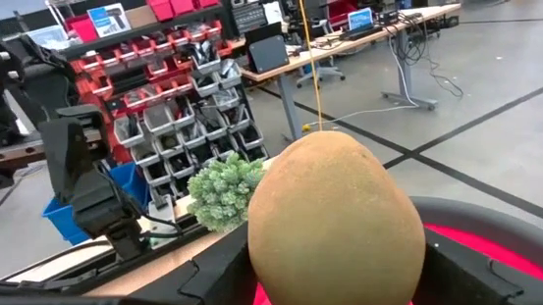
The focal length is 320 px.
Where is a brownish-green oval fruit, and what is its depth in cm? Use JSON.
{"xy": [337, 238], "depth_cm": 7.0}
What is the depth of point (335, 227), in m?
0.071
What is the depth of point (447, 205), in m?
0.199
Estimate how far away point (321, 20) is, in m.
3.700
